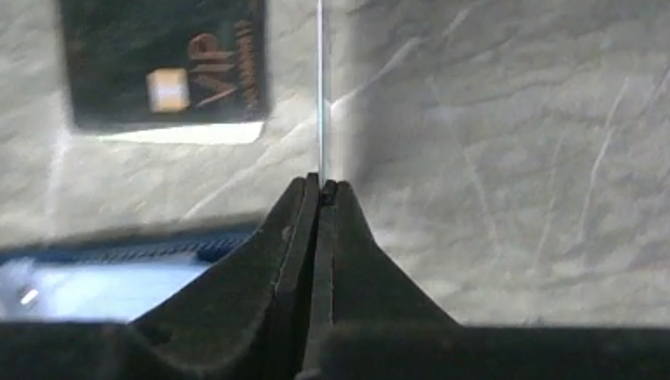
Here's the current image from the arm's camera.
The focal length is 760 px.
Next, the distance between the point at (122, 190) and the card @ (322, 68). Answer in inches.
2.8 inches

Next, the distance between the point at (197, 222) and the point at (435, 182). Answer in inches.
2.8 inches

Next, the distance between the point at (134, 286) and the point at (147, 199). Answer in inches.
1.0 inches

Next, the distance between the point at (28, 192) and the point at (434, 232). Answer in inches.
4.7 inches

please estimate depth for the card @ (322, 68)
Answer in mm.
199 millimetres

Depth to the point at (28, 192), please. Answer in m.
0.224 metres

